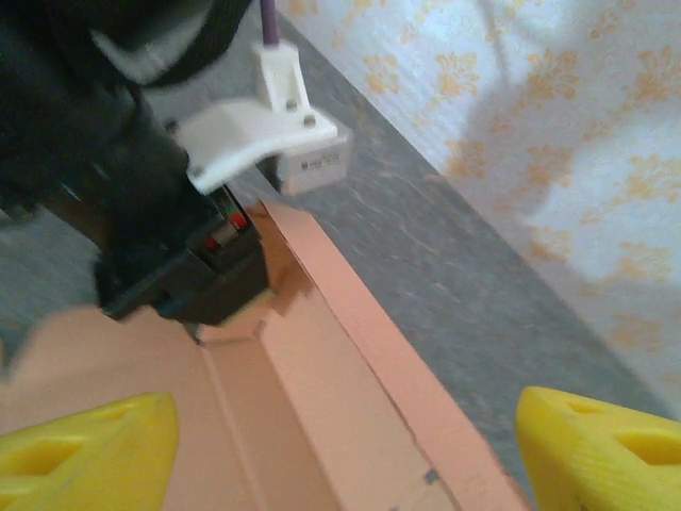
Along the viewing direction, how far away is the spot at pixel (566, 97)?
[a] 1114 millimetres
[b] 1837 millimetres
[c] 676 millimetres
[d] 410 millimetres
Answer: d
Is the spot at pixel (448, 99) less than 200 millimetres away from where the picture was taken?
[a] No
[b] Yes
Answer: a
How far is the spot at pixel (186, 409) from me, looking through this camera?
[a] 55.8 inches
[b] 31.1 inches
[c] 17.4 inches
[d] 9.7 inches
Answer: d
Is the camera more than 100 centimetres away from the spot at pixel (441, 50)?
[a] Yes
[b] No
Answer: b
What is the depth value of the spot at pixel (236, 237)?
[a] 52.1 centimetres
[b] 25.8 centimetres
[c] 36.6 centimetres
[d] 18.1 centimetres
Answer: d
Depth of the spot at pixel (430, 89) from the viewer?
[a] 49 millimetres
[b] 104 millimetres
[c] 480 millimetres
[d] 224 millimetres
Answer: c
